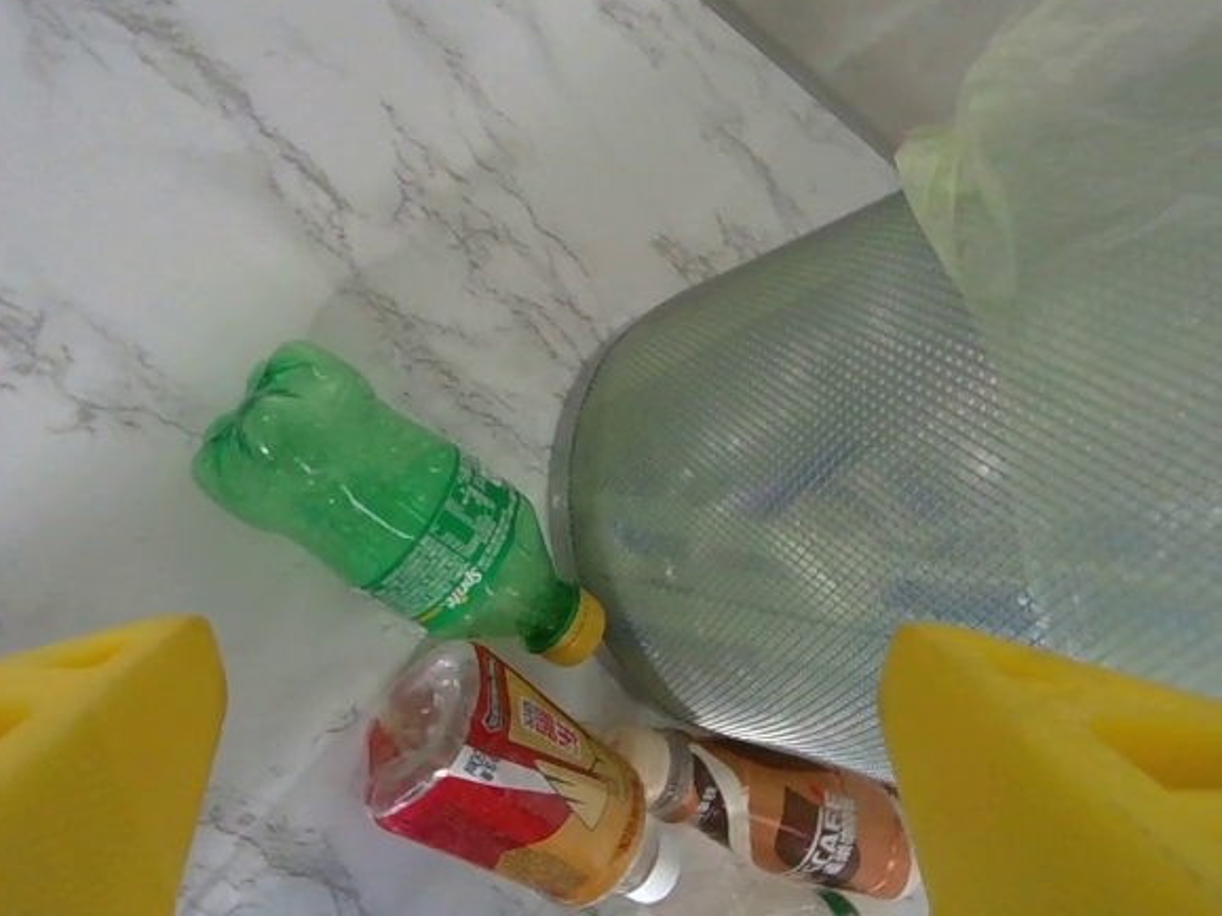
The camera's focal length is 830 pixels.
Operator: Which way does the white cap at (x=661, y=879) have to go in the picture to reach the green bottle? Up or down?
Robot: up
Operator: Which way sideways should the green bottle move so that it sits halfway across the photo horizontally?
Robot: right
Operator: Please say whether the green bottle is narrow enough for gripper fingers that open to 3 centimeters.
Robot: no
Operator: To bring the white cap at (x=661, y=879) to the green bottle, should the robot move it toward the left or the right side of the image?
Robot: left
